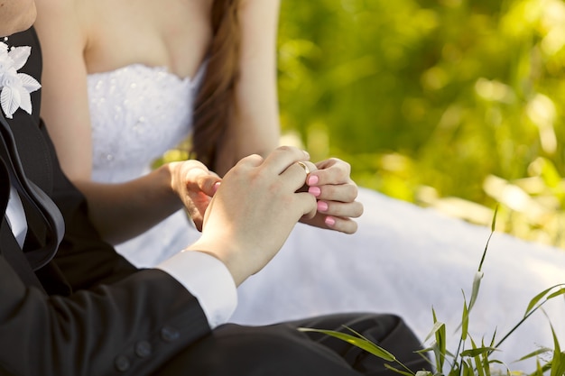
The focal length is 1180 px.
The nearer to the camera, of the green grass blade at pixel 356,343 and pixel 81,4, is the green grass blade at pixel 356,343.
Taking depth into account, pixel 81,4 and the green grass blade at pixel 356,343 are 0.75 m apart.
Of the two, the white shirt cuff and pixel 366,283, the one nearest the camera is the white shirt cuff.
